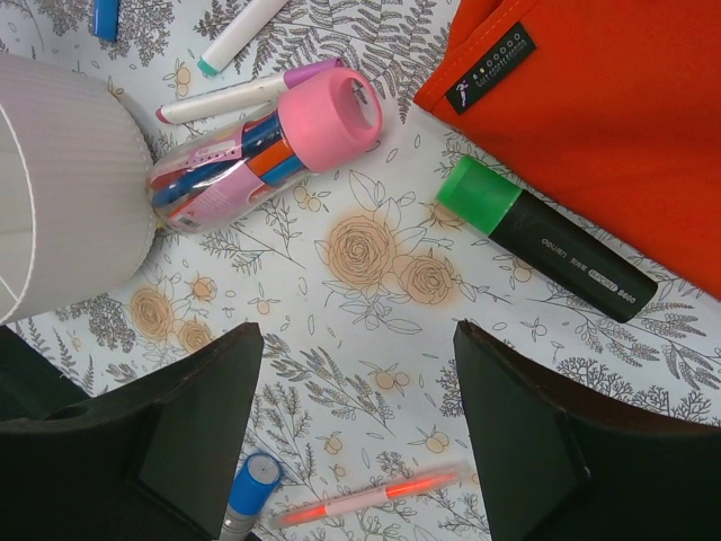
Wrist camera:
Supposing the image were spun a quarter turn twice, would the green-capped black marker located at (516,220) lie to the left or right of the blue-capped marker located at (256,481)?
left
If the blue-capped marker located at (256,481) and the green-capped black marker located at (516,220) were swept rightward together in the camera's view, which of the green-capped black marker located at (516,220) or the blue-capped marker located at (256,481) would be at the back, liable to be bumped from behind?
the blue-capped marker
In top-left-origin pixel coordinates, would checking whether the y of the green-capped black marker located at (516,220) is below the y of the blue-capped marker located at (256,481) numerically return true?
yes
